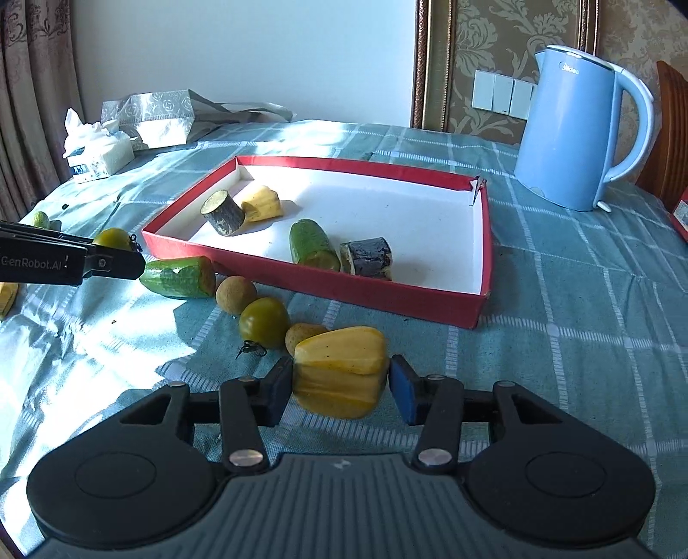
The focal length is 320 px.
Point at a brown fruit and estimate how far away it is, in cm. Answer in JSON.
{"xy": [235, 295], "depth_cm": 22.5}
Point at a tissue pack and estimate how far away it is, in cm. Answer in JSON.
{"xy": [99, 155], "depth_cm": 45.7}
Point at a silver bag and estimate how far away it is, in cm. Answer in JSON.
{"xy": [151, 116], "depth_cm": 52.6}
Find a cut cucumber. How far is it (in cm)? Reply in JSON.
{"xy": [181, 277], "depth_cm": 23.2}
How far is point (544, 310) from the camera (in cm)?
23.4
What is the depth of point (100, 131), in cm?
45.7
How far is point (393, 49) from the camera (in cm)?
55.5
